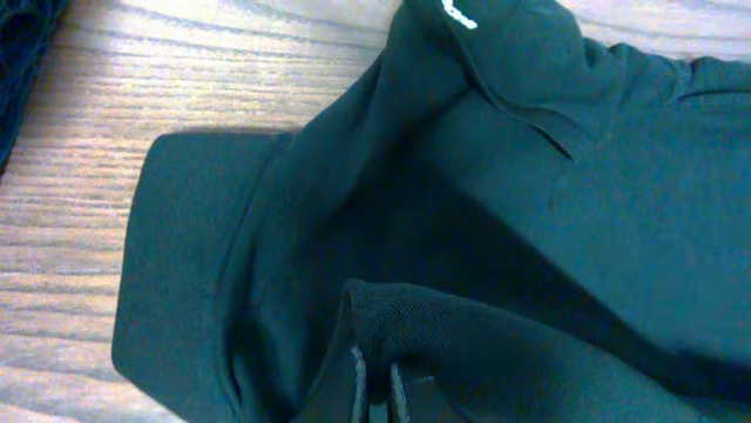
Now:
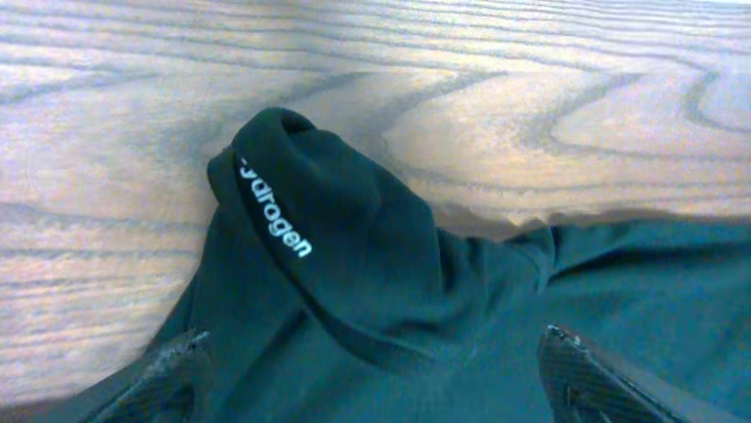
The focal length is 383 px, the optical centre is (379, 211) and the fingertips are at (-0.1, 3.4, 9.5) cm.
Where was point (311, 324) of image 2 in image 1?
[473, 97]
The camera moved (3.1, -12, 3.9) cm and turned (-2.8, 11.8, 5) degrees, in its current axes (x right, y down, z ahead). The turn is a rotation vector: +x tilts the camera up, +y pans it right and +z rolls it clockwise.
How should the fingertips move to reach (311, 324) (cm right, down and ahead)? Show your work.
Match in image 1: (473, 97)
Lens distortion: small
With the camera's turn undone = (473, 97) rotated by (2.8, -11.8, -5) degrees = (382, 75)
Parallax in y = 75 - 324 = -249 px
Pixels from centre = 75 - 211 = -136 px
Depth = (focal length * move down - pixels from centre * move ahead) / parallax = (383 * (-12) - (-136) * 3.9) / (-249) = (-4596 - (-530.4)) / (-249) = -4065.6 / (-249) = 16.3 cm
Right of the camera = (x - centre x) * depth / focal length = (311 - 379) * 16.3 / 383 = -2.9 cm
Down from the camera = (y - centre y) * depth / focal length = (324 - 211) * 16.3 / 383 = 4.8 cm
Offset = (right, down, depth) - fingertips = (-2.9, 4.8, 16.3) - (-0.1, 3.4, 9.5) = (-2.8, 1.4, 6.8) cm
If I closed now, would that point be between the fingertips? no
